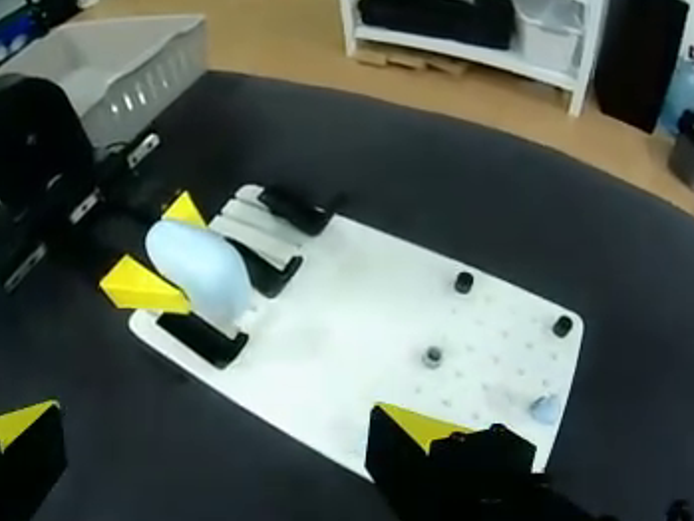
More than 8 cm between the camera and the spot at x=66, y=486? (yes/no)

Yes.

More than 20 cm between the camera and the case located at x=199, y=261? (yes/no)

No.

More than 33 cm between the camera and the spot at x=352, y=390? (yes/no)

No.

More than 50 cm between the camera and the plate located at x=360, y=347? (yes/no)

No.

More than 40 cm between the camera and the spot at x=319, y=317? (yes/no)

No.

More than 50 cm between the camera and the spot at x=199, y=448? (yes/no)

No.

